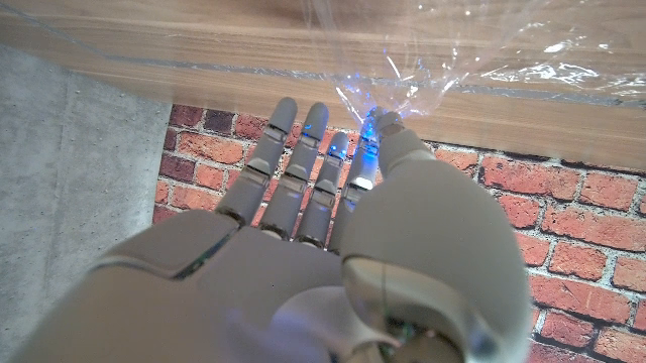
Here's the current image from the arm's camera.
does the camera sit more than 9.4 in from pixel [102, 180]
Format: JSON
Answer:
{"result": true}
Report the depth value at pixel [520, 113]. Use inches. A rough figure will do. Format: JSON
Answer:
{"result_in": 11}
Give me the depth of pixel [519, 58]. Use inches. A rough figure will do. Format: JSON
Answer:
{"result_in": 7}
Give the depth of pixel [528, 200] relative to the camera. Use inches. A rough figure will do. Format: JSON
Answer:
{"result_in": 18}
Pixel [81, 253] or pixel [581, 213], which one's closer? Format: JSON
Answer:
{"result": "pixel [581, 213]"}
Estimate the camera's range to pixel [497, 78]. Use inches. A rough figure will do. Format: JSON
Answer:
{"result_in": 8}
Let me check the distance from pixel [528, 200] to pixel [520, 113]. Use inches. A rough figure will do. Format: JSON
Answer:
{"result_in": 11}
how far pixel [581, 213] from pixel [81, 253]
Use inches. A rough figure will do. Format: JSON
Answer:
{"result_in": 44}
